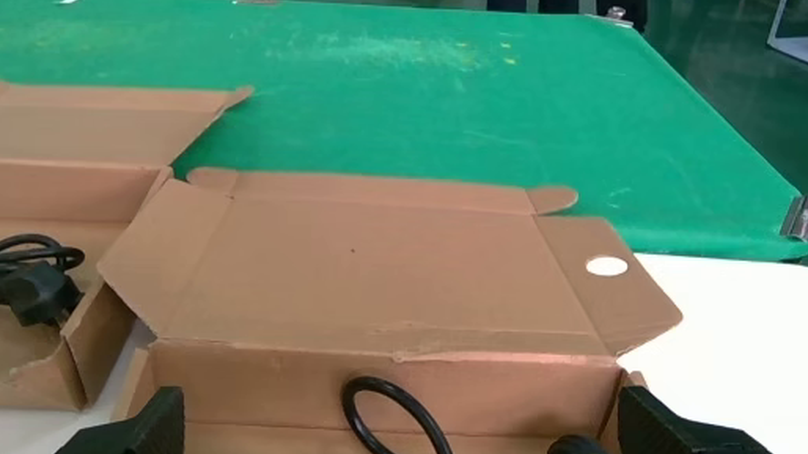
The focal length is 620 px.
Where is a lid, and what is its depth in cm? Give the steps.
Location: (252, 259)
Endpoints: (109, 251), (653, 281)
Size in pixels = sqrt((653 - 109)**2 + (281 - 251)**2) = 545 px
True size ~ 31.7 cm
Depth = focal length * true size / size in pixels = 620 * 31.7 / 545 = 36.1 cm
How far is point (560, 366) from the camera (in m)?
0.308
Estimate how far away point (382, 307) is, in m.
0.345
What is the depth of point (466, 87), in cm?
68.6
